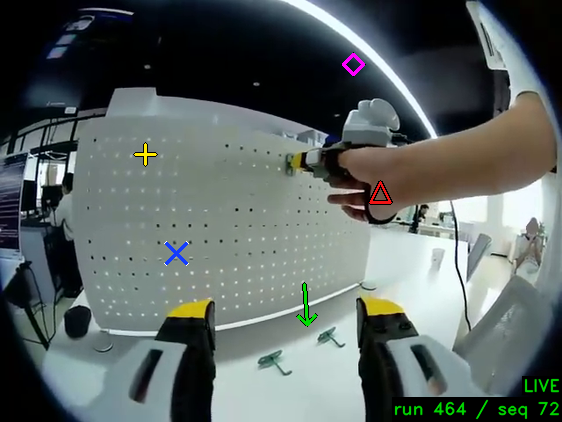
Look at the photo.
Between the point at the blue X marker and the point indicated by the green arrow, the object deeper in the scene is the point indicated by the green arrow.
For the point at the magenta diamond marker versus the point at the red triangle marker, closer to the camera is the point at the red triangle marker.
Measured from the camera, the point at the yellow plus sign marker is 207 millimeters away.
